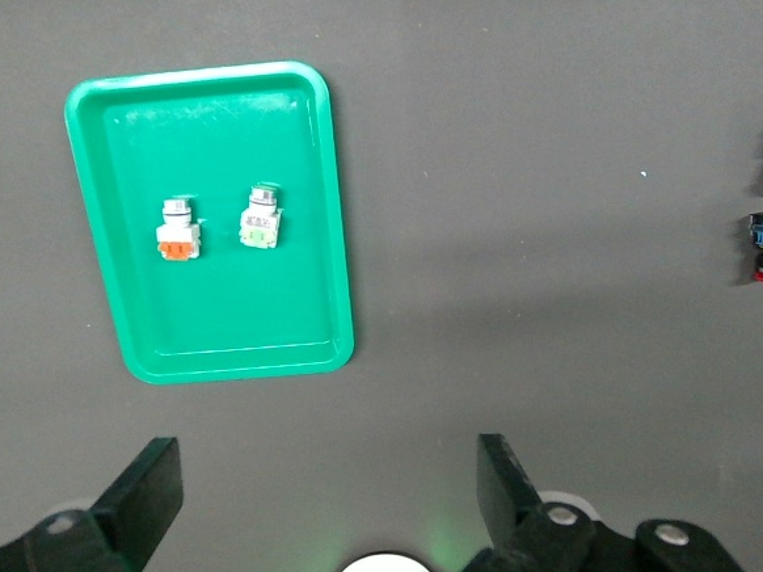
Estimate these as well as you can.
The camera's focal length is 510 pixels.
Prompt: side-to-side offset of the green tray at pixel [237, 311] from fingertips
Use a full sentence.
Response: Compared with the fingertips, the green tray at pixel [237, 311] sits off to the side by 14 cm left.

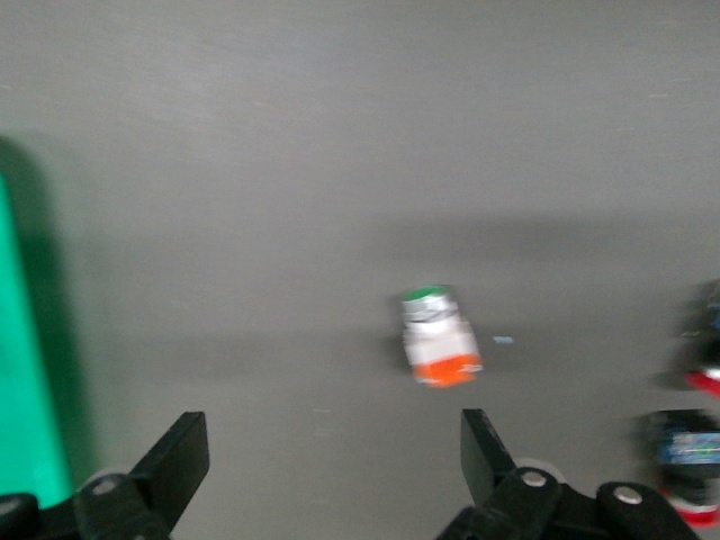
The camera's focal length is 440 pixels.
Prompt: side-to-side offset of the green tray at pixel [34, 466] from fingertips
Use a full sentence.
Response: Compared with the fingertips, the green tray at pixel [34, 466] sits off to the side by 24 cm left.

